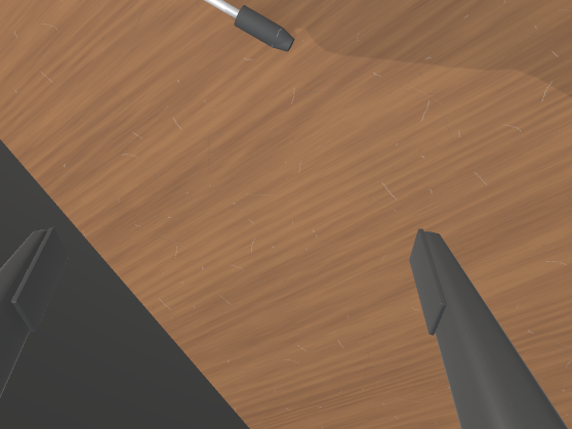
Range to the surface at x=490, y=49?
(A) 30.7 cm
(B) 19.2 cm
B
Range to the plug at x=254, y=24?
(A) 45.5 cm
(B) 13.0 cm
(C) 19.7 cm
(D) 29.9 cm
C
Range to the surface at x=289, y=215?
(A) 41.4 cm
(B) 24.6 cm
B
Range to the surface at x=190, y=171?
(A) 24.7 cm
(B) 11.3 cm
A
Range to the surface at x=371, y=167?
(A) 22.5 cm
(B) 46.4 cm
A
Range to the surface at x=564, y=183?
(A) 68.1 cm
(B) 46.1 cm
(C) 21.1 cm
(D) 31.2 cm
C
